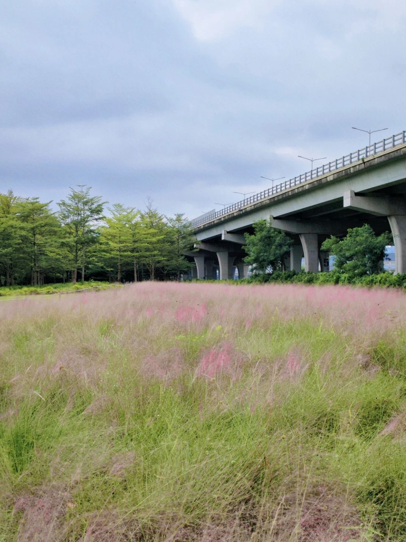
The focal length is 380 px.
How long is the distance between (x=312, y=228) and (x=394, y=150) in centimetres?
1624

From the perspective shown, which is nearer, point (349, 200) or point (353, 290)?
point (353, 290)

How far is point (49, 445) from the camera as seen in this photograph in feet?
8.54

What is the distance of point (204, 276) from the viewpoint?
7624 cm

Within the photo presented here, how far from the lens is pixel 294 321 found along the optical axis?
7.03 meters

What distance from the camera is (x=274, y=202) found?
38.6 metres

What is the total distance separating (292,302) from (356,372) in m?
5.21

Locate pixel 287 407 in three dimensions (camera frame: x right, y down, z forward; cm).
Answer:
(70, 114, 319)

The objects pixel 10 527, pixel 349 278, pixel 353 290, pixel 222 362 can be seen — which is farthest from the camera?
pixel 349 278

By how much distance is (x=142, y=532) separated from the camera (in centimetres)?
196

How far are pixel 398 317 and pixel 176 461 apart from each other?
5854 millimetres

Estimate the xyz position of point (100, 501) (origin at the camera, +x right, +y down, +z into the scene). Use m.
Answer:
(-0.56, 1.26, 2.09)

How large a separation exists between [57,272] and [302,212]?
108 feet

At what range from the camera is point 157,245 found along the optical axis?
53.3 m

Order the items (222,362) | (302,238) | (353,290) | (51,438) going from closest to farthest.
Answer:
(51,438) < (222,362) < (353,290) < (302,238)

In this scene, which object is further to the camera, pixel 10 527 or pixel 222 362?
pixel 222 362

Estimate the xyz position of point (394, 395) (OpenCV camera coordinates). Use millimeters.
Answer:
(1907, 1241, 3796)

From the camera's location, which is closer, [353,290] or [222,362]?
[222,362]

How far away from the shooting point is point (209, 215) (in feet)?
198

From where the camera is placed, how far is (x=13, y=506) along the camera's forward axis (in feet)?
6.92

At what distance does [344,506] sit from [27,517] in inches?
67.3

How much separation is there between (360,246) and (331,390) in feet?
81.6

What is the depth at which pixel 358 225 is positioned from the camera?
41.3m
